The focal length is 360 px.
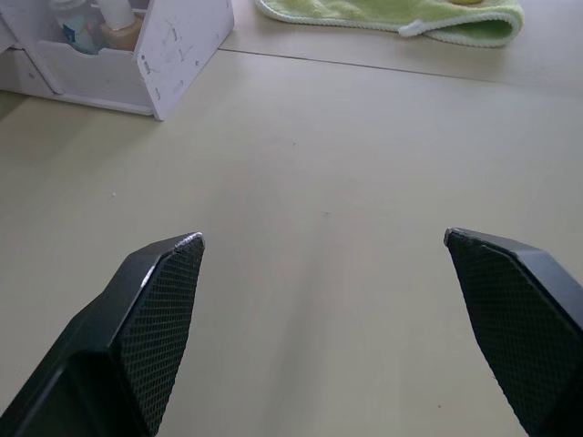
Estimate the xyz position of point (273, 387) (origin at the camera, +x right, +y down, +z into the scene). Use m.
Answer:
(-0.010, 0.095, 0.194)

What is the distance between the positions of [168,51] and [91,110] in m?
0.102

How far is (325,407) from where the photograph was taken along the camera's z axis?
0.188 m

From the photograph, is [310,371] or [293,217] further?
[293,217]

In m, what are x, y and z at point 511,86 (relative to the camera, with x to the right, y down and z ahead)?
(0.216, -0.126, 0.345)

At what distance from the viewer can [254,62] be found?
38.7cm

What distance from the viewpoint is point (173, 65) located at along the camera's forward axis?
336 mm

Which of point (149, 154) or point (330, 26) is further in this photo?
point (330, 26)

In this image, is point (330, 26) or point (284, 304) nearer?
point (284, 304)

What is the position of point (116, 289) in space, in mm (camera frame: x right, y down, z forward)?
(-32, 14, 66)

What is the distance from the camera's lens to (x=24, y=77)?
344 mm

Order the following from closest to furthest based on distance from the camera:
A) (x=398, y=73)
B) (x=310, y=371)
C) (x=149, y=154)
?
(x=310, y=371) → (x=149, y=154) → (x=398, y=73)

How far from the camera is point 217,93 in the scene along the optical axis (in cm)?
35.8

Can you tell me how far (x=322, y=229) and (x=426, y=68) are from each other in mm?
229

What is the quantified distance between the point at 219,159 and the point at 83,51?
0.166 metres

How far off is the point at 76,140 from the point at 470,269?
351 mm

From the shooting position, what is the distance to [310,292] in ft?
0.750

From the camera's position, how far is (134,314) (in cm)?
6.1

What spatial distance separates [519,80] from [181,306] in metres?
0.398

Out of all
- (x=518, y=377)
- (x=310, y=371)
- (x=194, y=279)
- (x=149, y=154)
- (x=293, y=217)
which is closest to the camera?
(x=518, y=377)

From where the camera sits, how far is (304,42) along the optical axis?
40.6 centimetres

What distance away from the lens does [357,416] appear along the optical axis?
18.4 centimetres

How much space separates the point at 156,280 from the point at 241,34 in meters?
0.423
